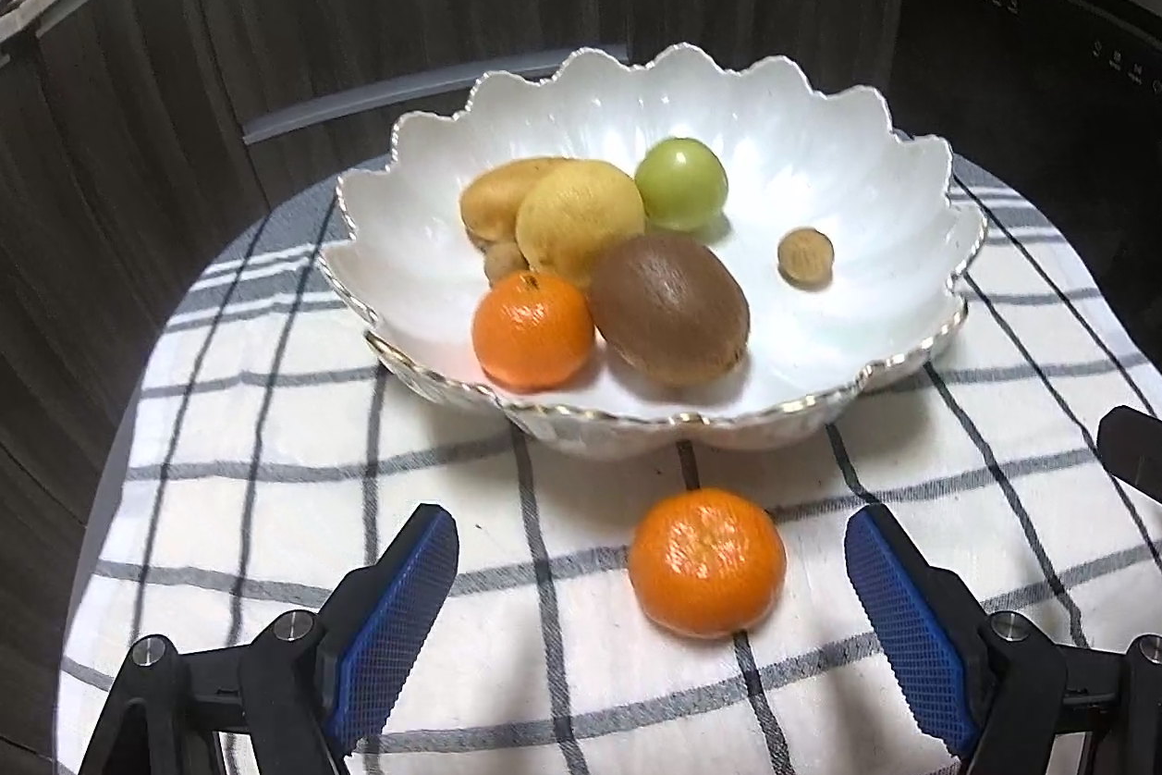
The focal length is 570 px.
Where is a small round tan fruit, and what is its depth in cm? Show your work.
Location: (804, 253)
Endpoints: (806, 227), (806, 287)
Apparent size = 287 − 227 = 60 px
Physical size ≈ 2.7 cm
Distance from the camera = focal length × physical size ÷ apparent size = 570 × 2.7 ÷ 60 = 25.6 cm
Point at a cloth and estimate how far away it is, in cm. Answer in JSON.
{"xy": [568, 763], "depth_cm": 13.3}
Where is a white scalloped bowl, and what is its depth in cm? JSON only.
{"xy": [804, 157], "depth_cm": 30.4}
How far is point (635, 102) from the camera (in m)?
0.327
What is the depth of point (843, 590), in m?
0.170
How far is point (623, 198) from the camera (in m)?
0.235
